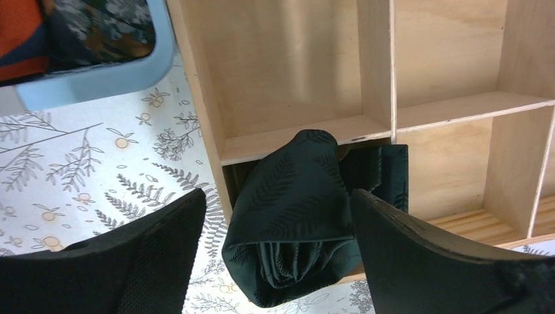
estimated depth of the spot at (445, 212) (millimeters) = 256
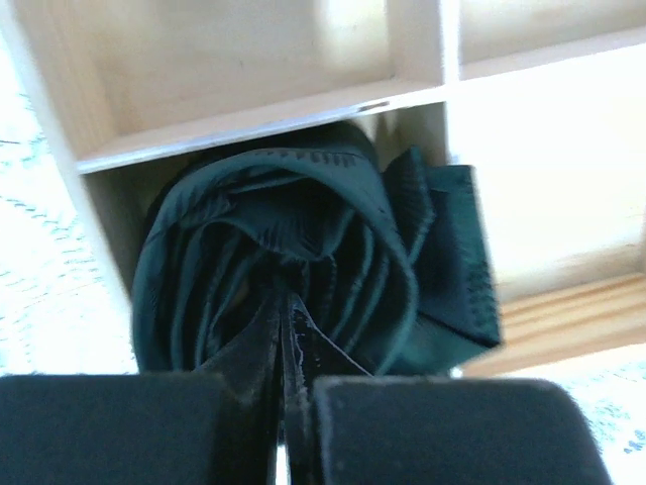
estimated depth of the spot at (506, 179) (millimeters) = 190
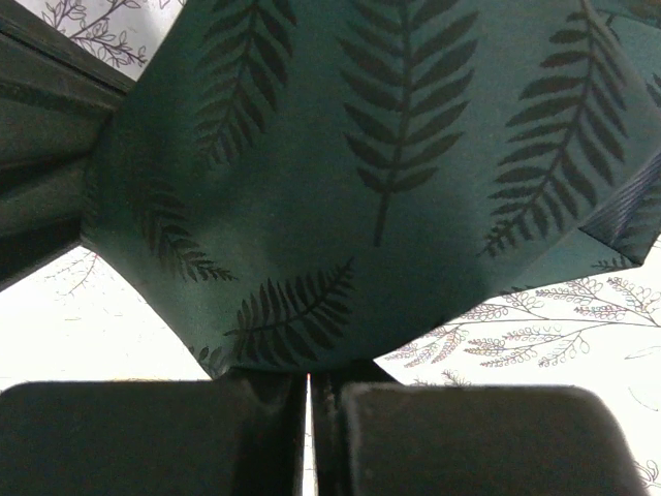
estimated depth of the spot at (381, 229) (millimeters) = 65
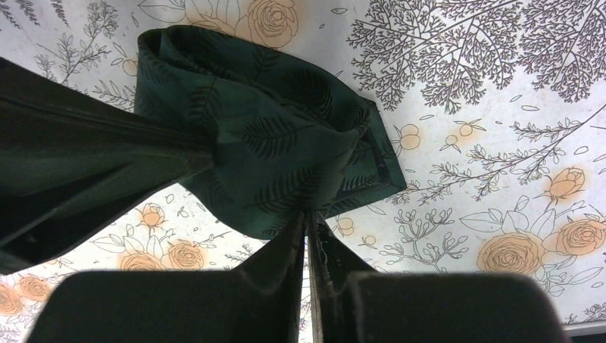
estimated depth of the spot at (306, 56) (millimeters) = 176
